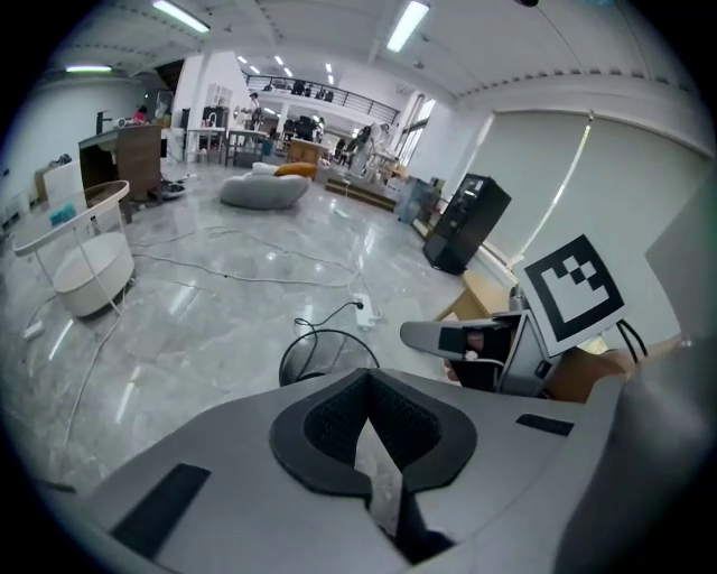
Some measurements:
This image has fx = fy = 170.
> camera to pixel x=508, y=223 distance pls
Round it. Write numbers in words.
one hundred fifty-nine centimetres
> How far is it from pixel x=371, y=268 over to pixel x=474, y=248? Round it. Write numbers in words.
one hundred nineteen centimetres
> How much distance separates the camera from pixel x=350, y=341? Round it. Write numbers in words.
seventy-two centimetres
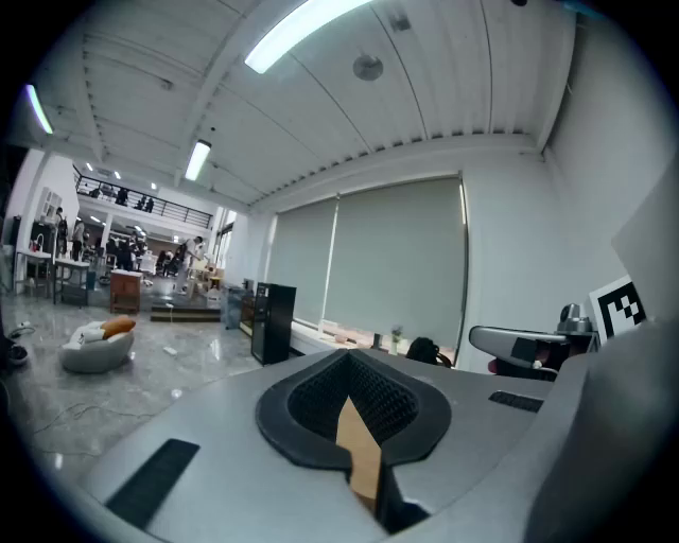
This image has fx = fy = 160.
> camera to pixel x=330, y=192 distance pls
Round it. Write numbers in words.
two hundred thirty-two centimetres
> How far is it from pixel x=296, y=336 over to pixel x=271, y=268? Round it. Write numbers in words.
one hundred sixty centimetres
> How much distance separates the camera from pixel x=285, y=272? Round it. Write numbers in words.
two hundred eighty-four centimetres
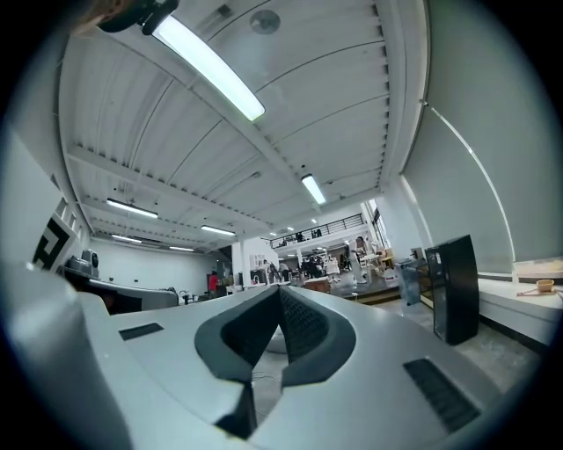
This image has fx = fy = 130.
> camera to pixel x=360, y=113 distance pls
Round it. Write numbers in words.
one hundred thirty-two centimetres
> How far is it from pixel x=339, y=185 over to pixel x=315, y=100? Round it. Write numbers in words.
two hundred eight centimetres
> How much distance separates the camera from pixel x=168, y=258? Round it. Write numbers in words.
four hundred fifty-eight centimetres
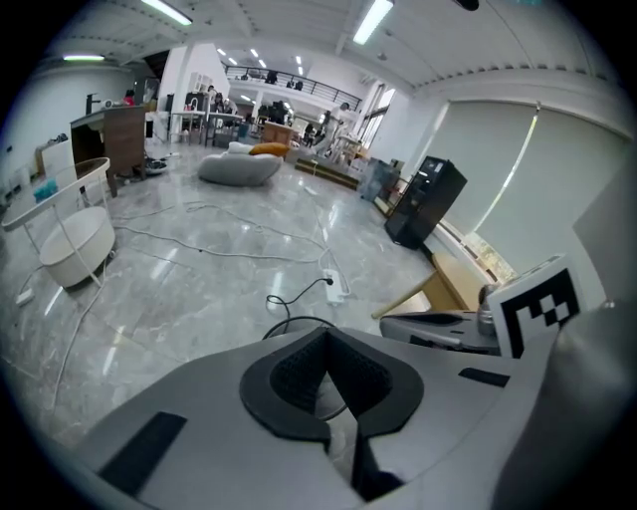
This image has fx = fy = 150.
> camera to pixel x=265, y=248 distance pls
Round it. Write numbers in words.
eighty-six centimetres
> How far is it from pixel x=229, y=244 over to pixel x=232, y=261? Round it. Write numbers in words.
fourteen centimetres
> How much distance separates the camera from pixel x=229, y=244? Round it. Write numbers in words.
seventy-seven centimetres
